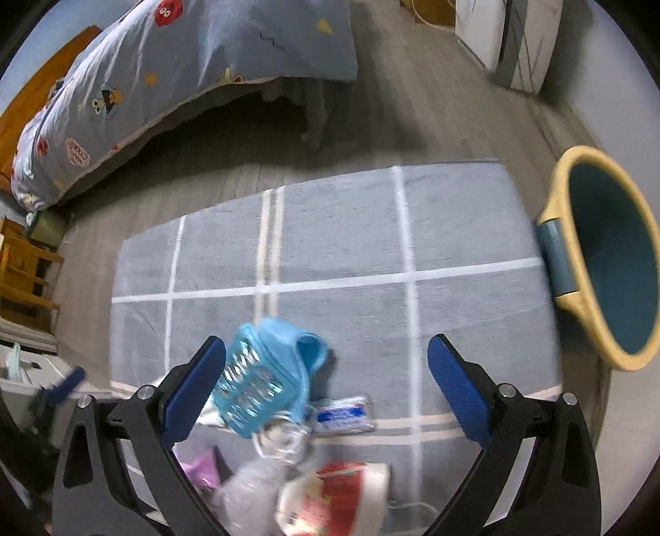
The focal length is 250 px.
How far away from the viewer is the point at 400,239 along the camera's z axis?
207 mm

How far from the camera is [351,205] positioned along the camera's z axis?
226 millimetres

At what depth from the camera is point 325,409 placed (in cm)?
17.2

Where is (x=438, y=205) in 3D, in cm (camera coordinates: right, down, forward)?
(10.1, -5.8, 20.7)

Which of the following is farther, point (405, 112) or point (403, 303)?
point (405, 112)

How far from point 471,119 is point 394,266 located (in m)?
0.59

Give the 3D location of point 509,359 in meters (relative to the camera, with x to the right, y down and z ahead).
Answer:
(0.147, 0.072, 0.155)

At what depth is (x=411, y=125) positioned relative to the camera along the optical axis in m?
0.52

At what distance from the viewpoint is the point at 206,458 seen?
6.87 inches

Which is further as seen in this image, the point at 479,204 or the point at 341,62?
the point at 341,62

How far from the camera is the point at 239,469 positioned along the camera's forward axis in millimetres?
159

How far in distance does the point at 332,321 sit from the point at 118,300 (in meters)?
0.30

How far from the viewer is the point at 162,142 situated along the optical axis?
74.6 cm

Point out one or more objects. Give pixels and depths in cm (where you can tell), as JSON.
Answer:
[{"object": "small blue-and-white sachet", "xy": [345, 414], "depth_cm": 16.8}, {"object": "red-and-white cup", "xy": [334, 501]}, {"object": "yellow-rimmed teal bin", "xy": [611, 264]}]

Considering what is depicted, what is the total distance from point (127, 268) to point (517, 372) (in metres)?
0.46

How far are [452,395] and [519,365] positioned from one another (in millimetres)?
132

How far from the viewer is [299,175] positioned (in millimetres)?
538

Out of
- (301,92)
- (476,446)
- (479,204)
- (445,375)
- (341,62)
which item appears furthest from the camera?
(301,92)
